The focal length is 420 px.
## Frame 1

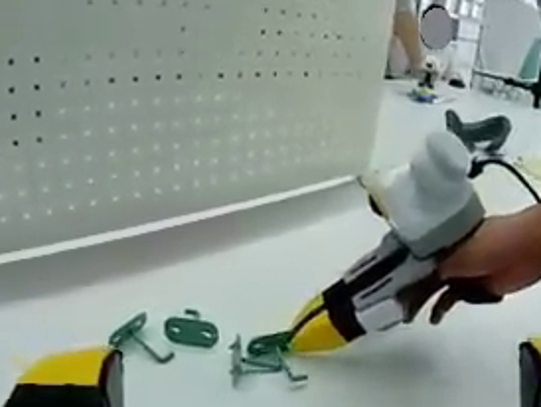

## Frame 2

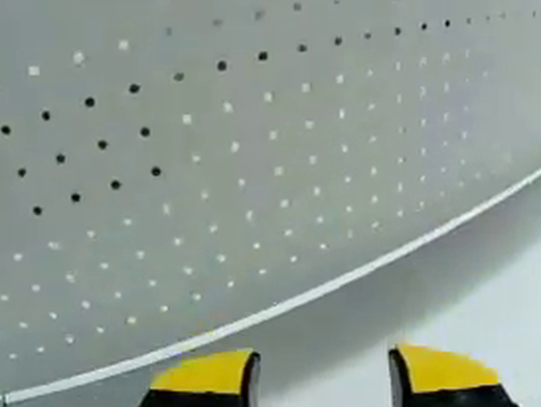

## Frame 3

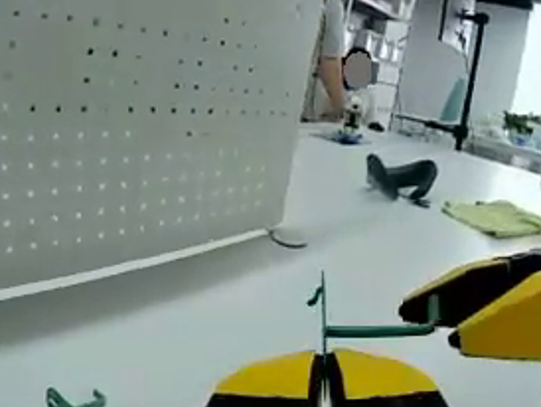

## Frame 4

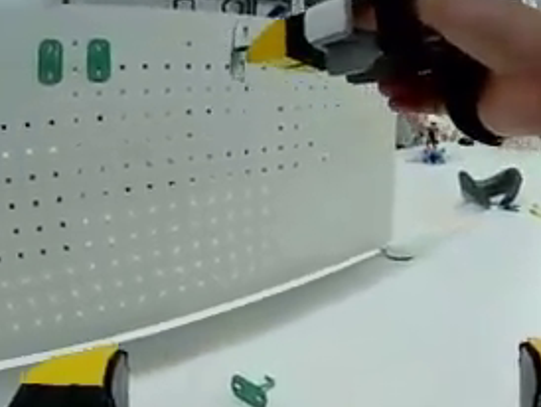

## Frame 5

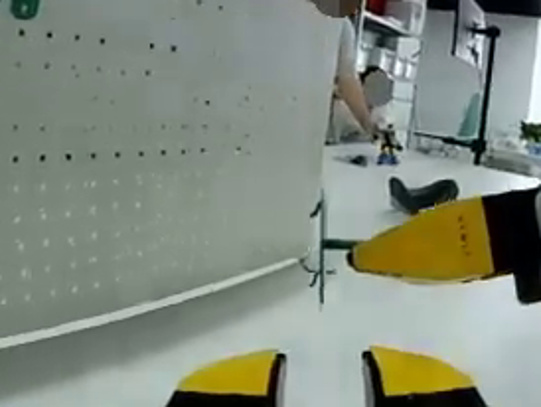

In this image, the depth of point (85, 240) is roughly 375 mm.
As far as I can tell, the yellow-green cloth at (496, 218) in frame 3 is 833 mm from the camera.
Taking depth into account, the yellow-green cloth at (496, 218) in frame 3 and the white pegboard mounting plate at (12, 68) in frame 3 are 913 mm apart.
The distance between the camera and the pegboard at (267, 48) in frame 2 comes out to 233 mm.
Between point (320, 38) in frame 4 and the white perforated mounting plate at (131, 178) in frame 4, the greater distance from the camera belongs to the white perforated mounting plate at (131, 178) in frame 4.
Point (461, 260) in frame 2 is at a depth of 350 mm.
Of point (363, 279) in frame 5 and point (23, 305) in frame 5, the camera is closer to point (23, 305) in frame 5.
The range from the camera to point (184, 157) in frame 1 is 472 mm.
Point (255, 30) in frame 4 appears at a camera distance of 478 mm.
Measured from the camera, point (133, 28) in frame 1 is 371 mm away.
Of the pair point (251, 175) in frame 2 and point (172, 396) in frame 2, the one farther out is point (251, 175) in frame 2.
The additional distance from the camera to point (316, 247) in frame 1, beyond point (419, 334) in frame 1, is 132 mm.
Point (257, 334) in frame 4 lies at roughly 481 mm from the camera.
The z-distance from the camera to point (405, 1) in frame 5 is 4528 mm.
